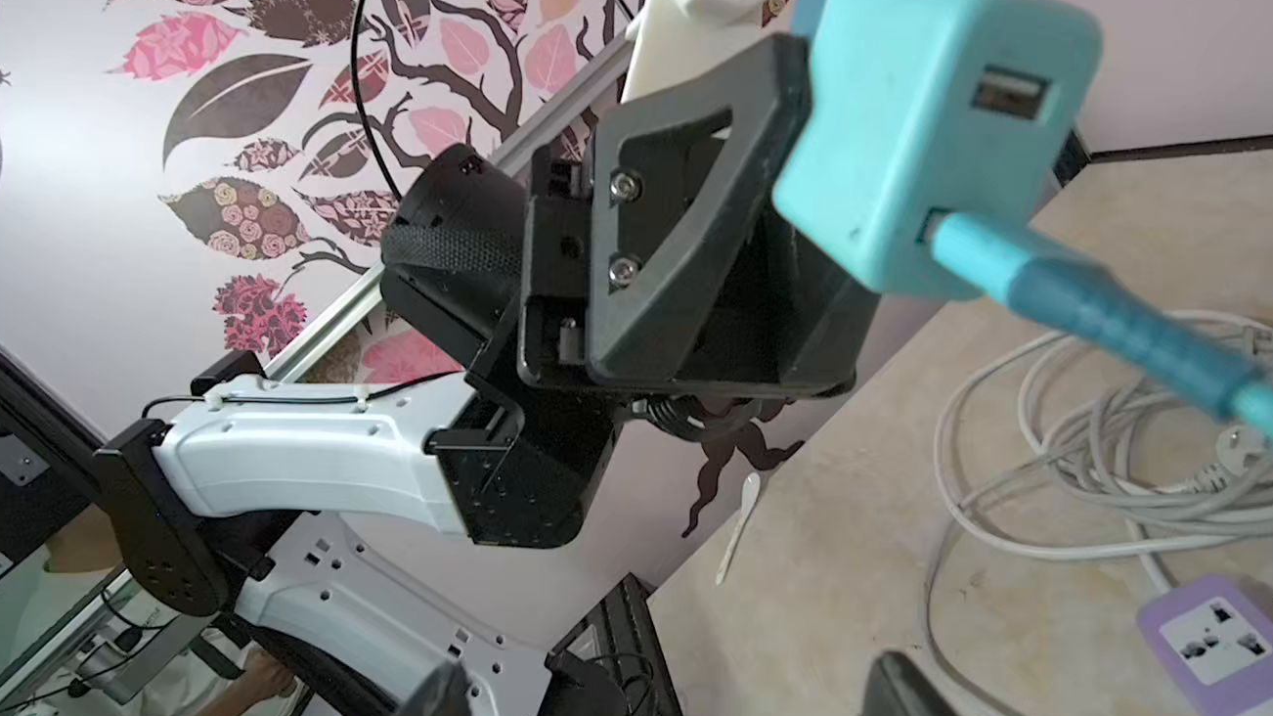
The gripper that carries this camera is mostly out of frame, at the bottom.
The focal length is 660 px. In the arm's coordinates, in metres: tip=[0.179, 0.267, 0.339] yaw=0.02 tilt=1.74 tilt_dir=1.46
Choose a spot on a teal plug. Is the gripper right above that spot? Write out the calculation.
Teal plug: pixel (924, 123)
Going straight down, the gripper lands: below the image
Offset right in the image: about 0.072 m
Offset up in the image: about 0.010 m
Image right, in the arm's axes = (cos(yaw), sin(yaw)) = (cos(0.02), sin(0.02)) = (1.000, 0.020)
Image up, in the arm's axes = (-sin(yaw), cos(yaw)) = (-0.020, 1.000)
Move = offset right * image right + offset up * image up = 0.072 * (1.000, 0.020) + 0.010 * (-0.020, 1.000) = (0.072, 0.011) m
Goal = tip + move = (0.179, 0.267) + (0.072, 0.011) = (0.251, 0.278) m
Distance to move = sqrt(0.072^2 + 0.011^2) = 0.073 m
Lined up (within 0.02 m)? 0.073 >= 0.02, so no
